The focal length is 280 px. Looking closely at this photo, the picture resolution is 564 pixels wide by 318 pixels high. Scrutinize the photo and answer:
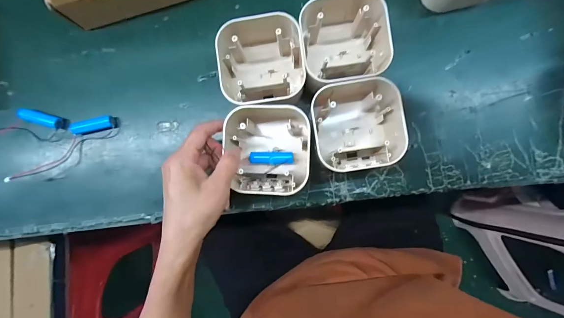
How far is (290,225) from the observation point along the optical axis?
588 mm

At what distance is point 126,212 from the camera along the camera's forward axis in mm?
343

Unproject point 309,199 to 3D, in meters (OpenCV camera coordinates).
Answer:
(0.032, 0.048, 0.341)

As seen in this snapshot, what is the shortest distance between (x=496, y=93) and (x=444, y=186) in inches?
4.85

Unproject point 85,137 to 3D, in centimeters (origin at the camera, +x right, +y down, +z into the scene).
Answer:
(-25.4, -2.7, 35.4)

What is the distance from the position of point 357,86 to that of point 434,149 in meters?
0.117

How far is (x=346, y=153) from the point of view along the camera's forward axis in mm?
336

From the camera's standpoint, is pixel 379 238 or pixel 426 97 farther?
pixel 379 238

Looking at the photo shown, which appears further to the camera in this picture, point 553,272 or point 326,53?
point 553,272

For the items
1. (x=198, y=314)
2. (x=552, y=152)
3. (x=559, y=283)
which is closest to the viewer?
(x=552, y=152)

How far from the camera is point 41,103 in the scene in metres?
0.349

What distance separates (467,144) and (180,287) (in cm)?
34.8

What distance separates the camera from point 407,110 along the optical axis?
0.339 meters

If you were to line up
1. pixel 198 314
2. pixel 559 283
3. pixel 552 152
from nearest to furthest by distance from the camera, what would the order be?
pixel 552 152 < pixel 198 314 < pixel 559 283

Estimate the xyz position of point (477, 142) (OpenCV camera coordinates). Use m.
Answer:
(0.226, -0.019, 0.337)

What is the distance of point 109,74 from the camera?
0.350 m

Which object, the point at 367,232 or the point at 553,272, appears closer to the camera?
the point at 367,232

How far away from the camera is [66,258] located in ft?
1.967

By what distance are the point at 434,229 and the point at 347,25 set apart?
0.397 m

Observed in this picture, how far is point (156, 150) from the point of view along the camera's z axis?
34.5 centimetres

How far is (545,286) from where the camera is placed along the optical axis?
0.994 metres

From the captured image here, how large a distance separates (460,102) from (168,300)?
1.242 feet

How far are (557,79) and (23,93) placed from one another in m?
0.646
